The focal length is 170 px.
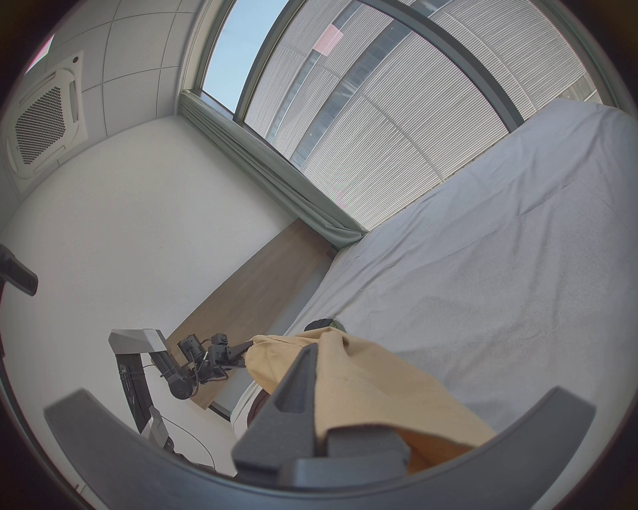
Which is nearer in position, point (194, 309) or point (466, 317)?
point (466, 317)

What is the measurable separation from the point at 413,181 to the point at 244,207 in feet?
4.255

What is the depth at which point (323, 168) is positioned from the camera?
1.259m

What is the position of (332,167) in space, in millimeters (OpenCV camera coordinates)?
(108, -667, 1223)

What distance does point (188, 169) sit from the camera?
1.155 m

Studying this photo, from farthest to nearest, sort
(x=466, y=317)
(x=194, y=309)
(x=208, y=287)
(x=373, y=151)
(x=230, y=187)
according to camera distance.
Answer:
(x=230, y=187)
(x=373, y=151)
(x=208, y=287)
(x=194, y=309)
(x=466, y=317)

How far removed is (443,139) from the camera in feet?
2.556

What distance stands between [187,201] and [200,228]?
26.7 cm

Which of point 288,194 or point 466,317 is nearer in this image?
point 466,317

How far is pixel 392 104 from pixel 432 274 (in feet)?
3.482

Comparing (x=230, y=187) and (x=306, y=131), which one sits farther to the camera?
(x=230, y=187)

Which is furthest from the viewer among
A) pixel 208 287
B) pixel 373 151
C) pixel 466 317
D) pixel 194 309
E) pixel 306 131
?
pixel 306 131

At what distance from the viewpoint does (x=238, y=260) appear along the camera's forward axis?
44.04 inches

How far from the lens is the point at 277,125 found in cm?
120.6

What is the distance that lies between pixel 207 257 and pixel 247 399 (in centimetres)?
85.7

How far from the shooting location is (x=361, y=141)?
102.8cm

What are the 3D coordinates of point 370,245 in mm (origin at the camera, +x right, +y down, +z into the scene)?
(322, -59, 1040)

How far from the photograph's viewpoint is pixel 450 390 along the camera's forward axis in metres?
0.187

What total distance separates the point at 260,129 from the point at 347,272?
4.752 ft

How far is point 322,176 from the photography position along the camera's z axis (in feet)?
4.267

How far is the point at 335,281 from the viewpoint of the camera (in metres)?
1.021

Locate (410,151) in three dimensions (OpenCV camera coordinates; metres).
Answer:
(0.589, -0.664, 0.920)

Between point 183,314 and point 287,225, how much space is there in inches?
40.75
